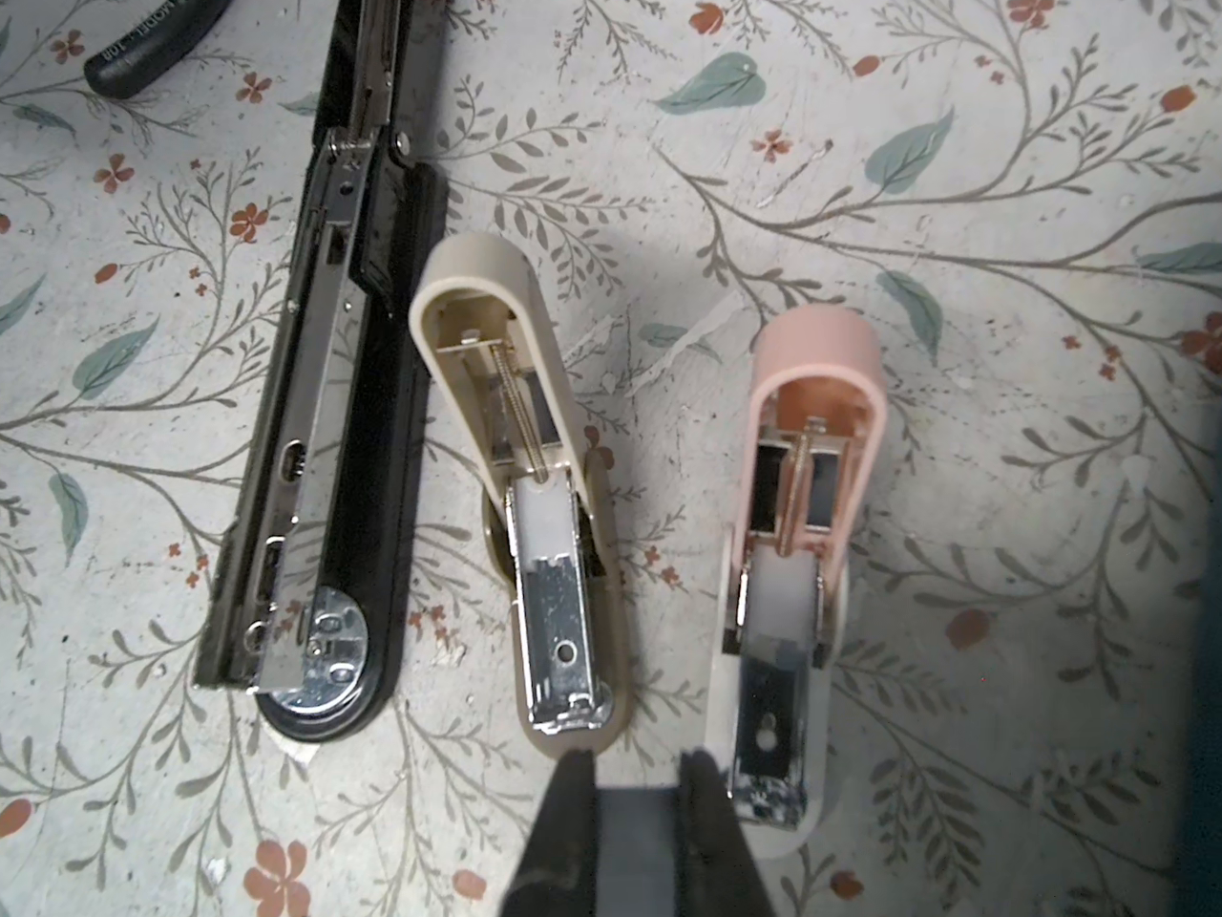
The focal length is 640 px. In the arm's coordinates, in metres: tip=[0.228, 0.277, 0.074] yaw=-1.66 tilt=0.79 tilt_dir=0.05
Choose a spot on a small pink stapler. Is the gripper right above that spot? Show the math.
Small pink stapler: at (799, 477)
Going straight down, the gripper lands at: (668, 732)
Error right in the picture ≈ 0.029 m
Error up in the picture ≈ 0.046 m
Picture right, in the arm's axes = (cos(yaw), sin(yaw)) = (cos(-1.66), sin(-1.66)) = (-0.089, -0.996)
Picture up, in the arm's axes = (-sin(yaw), cos(yaw)) = (0.996, -0.089)
Move = error right × picture right + error up × picture up = 0.029 × (-0.089, -0.996) + 0.046 × (0.996, -0.089) = (0.043, -0.033) m
Goal = tip + move = (0.228, 0.277) + (0.043, -0.033) = (0.271, 0.244) m
Distance to move = √(0.043² + (-0.033)²) = 0.054 m
Lined up (within 0.02 m)? 0.054 ≥ 0.02, so no
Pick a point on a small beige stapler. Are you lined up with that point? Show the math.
Small beige stapler: at (541, 501)
Going straight down, the gripper lands at: (668, 732)
Error right in the picture ≈ -0.026 m
Error up in the picture ≈ 0.049 m
Picture right, in the arm's axes = (cos(yaw), sin(yaw)) = (cos(-1.66), sin(-1.66)) = (-0.089, -0.996)
Picture up, in the arm's axes = (-sin(yaw), cos(yaw)) = (0.996, -0.089)
Move = error right × picture right + error up × picture up = -0.026 × (-0.089, -0.996) + 0.049 × (0.996, -0.089) = (0.051, 0.022) m
Goal = tip + move = (0.228, 0.277) + (0.051, 0.022) = (0.279, 0.299) m
Distance to move = √(0.051² + 0.022²) = 0.056 m
Lined up (within 0.02 m)? 0.056 ≥ 0.02, so no
